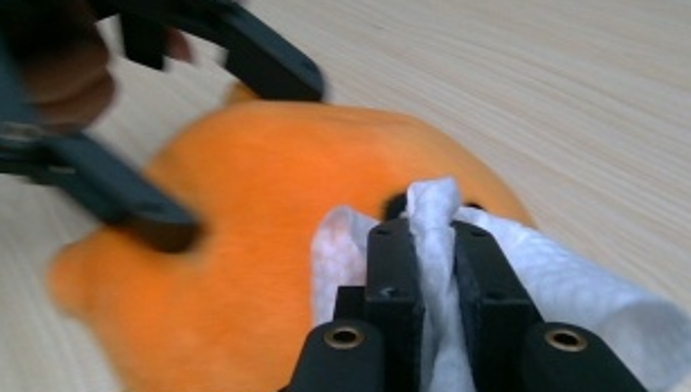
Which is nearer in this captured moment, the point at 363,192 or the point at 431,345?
the point at 431,345

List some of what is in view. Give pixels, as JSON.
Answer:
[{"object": "toy", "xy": [241, 257]}, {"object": "crumpled white wipe", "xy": [602, 300]}]

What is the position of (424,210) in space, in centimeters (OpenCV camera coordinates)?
(1.8, 0.3, 10.7)

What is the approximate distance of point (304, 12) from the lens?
434 mm

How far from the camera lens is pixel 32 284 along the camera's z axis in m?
0.245

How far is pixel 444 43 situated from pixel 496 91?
0.073 m

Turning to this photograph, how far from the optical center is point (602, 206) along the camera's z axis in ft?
0.747

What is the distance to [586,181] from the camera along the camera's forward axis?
0.792 ft

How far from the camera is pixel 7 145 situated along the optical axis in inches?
4.98

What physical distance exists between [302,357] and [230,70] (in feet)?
0.436

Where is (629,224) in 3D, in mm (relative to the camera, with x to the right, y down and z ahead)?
(132, 13, 218)

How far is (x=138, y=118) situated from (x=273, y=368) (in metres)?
0.291

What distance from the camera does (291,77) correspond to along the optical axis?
16.3cm

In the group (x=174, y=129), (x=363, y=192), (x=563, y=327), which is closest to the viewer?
(x=563, y=327)

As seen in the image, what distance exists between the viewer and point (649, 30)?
34.0 cm

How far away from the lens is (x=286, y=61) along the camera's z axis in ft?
0.531

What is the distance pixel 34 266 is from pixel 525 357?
10.32 inches

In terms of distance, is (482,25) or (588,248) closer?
(588,248)
